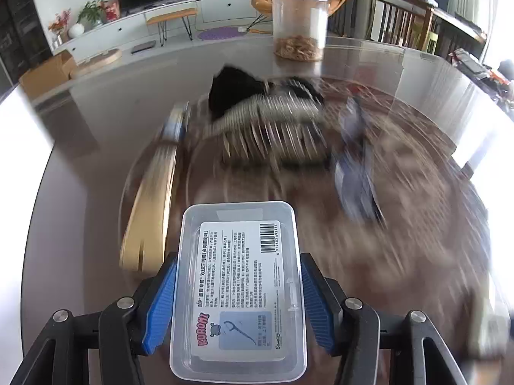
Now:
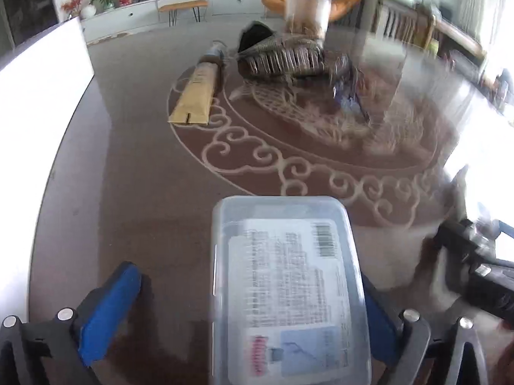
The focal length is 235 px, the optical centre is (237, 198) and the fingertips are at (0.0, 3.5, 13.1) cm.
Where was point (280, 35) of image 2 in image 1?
[257, 100]
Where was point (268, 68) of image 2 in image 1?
[245, 153]
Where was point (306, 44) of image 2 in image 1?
[293, 117]
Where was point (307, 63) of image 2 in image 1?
[298, 143]
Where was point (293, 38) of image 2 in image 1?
[274, 107]
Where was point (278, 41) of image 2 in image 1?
[255, 110]
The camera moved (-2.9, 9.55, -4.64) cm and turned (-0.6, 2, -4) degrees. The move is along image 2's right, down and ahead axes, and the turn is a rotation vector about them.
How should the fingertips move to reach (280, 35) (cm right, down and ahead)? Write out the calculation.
Match in image 1: (257, 100)
Lens distortion: too large to triangulate
Depth by eye ≈ 18.1 cm
Right of the camera ≈ 4.0 cm
Down from the camera ≈ -15.4 cm
Offset = (right, down, depth) − fingertips = (4.0, -15.4, 18.1) − (0.0, 3.5, 13.1) = (4.0, -18.9, 5.0) cm
Between the fingers? no
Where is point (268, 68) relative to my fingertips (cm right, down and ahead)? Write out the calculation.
Match in image 1: (245, 153)
Lens distortion: too large to triangulate
Depth by eye ≈ 20.7 cm
Right of the camera ≈ 3.1 cm
Down from the camera ≈ -12.9 cm
Offset = (right, down, depth) − fingertips = (3.1, -12.9, 20.7) − (0.0, 3.5, 13.1) = (3.1, -16.4, 7.6) cm
Between the fingers? no
